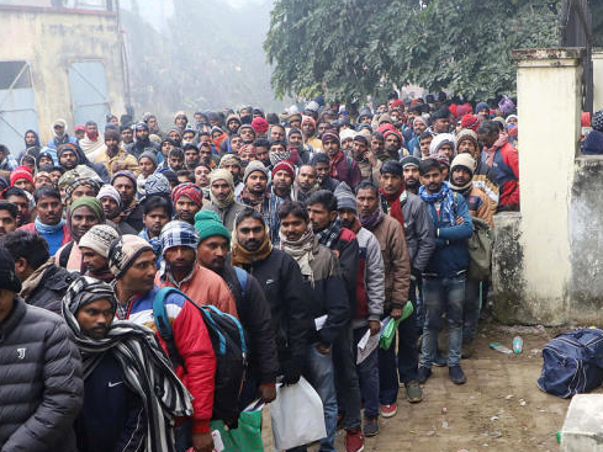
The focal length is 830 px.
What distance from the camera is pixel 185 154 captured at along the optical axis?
35.4 ft

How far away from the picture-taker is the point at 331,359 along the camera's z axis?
5.63 metres

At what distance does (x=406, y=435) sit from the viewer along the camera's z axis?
6.13 metres

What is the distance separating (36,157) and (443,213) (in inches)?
308

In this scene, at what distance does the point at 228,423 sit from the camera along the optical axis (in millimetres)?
4467

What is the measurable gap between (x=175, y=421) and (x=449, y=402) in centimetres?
320

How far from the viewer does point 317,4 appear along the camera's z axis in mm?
18184

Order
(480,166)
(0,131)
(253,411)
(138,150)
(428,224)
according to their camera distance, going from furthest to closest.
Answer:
(0,131)
(138,150)
(480,166)
(428,224)
(253,411)

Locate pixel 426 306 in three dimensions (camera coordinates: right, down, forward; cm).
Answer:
(111, 71, 726)

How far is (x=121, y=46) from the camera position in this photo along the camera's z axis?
2808 centimetres

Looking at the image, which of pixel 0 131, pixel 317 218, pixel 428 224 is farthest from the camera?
pixel 0 131

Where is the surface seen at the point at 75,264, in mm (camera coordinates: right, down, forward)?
(-1372, 242, 5240)

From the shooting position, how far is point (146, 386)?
12.7ft

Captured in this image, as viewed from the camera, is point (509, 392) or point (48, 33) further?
point (48, 33)

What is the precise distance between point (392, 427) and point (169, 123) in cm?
3098

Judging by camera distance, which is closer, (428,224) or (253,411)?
(253,411)

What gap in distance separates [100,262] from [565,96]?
4.77 metres

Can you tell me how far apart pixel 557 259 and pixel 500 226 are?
2.13 feet

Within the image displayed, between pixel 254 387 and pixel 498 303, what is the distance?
4.03m

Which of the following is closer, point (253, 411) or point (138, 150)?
point (253, 411)

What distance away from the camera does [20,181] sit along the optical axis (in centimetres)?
925

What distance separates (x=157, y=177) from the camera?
8.48 meters

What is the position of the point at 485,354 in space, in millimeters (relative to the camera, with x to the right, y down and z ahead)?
(1739, 1212, 7639)
